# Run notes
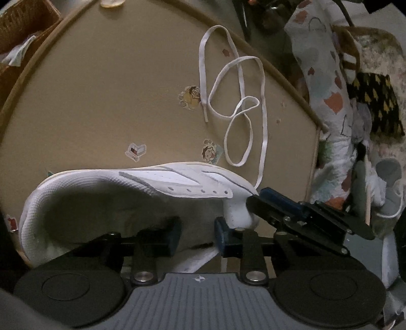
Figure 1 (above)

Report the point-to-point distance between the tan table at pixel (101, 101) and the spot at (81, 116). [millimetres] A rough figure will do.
25 millimetres.
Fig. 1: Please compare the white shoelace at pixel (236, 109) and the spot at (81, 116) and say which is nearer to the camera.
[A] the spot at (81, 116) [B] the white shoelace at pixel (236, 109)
A
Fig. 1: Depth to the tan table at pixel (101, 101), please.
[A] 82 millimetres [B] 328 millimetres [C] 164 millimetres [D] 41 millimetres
C
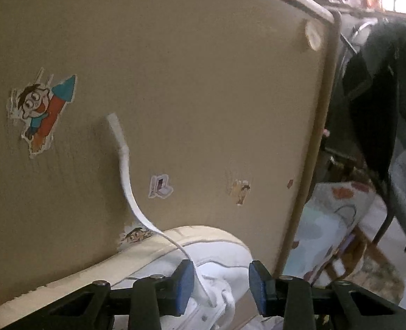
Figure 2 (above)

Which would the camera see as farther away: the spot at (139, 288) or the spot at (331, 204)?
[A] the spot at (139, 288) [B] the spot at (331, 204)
B
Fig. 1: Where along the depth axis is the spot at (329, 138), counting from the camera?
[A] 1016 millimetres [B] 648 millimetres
B
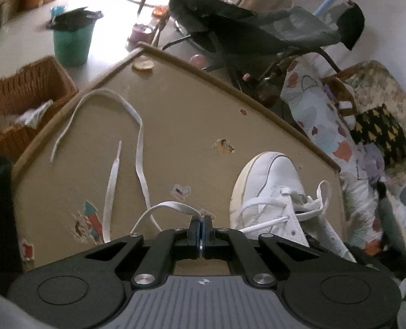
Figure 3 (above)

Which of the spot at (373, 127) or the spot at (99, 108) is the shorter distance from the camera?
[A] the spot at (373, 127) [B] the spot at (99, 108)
B
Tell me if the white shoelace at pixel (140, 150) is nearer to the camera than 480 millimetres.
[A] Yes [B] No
A
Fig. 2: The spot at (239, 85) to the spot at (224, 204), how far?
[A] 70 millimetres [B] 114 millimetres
B
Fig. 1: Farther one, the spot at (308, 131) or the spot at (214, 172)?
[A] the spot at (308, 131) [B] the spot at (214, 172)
A
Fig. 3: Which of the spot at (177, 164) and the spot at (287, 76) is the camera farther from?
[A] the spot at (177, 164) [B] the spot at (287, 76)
B
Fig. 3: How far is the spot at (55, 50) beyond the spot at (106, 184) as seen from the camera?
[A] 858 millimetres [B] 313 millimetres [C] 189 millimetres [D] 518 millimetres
D
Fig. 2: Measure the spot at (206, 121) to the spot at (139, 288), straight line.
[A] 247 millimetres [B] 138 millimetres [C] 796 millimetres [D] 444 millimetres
B
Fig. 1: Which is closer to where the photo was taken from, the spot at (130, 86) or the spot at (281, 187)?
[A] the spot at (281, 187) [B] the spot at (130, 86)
B
